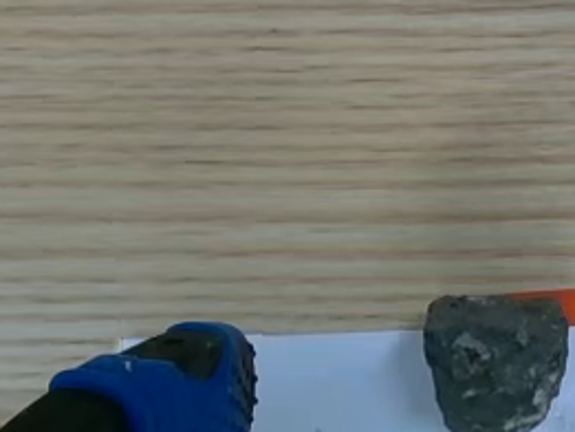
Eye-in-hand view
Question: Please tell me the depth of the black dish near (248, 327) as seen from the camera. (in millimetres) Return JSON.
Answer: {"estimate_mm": null}

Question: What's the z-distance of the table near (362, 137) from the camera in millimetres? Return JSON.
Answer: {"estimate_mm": 139}

